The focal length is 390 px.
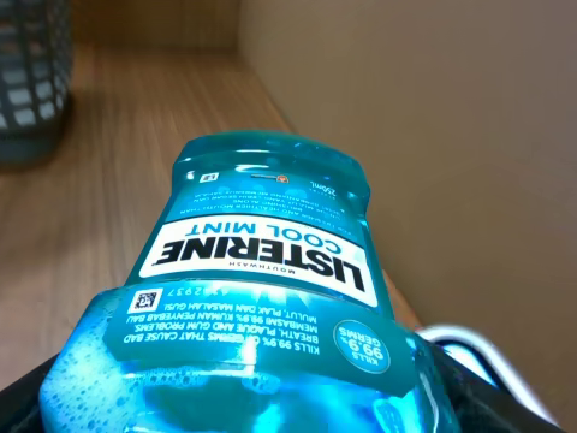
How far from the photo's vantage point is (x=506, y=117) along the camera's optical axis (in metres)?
0.246

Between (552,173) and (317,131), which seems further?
(317,131)

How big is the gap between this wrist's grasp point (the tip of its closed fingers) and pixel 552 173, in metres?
0.207

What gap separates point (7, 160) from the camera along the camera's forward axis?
39.1 cm

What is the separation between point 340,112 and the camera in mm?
437

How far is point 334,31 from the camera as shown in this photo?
0.435 meters

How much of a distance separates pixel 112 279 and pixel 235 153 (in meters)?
0.231

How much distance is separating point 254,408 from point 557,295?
0.228 m

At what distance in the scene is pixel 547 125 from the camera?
0.223 metres

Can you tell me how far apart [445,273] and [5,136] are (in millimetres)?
430

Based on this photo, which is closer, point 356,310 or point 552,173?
point 356,310

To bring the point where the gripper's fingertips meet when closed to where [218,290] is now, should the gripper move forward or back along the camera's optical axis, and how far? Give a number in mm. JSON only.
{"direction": "back", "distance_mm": 23}

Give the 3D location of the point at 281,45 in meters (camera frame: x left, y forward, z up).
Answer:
(0.011, 0.584, 0.257)

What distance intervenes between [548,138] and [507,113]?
0.102ft

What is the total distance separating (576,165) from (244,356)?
0.221 m

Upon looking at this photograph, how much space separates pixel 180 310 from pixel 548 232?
0.229 m

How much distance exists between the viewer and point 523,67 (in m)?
0.233

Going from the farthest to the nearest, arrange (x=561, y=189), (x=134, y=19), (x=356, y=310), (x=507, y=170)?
(x=134, y=19) → (x=507, y=170) → (x=561, y=189) → (x=356, y=310)

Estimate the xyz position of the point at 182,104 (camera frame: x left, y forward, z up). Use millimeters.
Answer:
(157, 563, 166)

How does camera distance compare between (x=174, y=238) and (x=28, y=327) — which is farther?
(x=28, y=327)

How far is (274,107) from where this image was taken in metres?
0.597

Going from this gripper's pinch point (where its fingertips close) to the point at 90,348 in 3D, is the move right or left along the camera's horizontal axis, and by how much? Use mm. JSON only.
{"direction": "left", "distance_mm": 25}

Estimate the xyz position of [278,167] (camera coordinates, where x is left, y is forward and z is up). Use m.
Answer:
(0.003, 0.120, 0.015)

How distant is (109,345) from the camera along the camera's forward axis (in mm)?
62

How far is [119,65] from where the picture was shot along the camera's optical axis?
25.31 inches

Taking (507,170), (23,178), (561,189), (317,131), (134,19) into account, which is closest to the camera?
(561,189)

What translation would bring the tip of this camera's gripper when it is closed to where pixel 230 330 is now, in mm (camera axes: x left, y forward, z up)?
(2, -30, 16)
